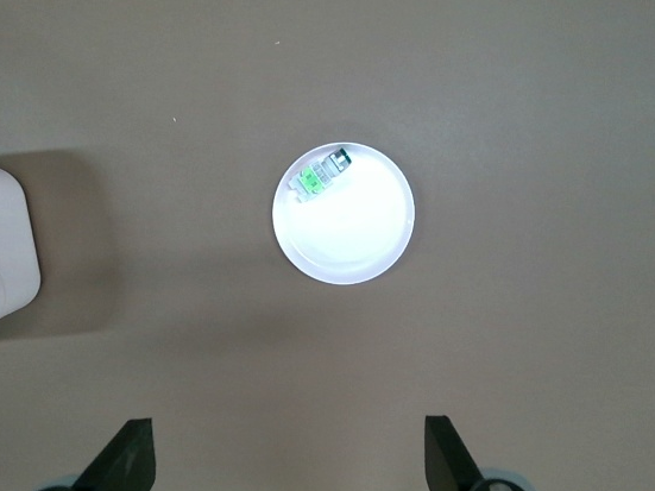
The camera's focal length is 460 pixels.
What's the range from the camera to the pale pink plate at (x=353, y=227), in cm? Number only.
61.7
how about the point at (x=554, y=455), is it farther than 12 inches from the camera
yes
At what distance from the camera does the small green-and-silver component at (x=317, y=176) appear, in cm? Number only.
58.4
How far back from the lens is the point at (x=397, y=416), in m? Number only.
0.651
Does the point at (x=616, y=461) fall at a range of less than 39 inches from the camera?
yes
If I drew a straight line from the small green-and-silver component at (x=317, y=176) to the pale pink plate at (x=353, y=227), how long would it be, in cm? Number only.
8.5
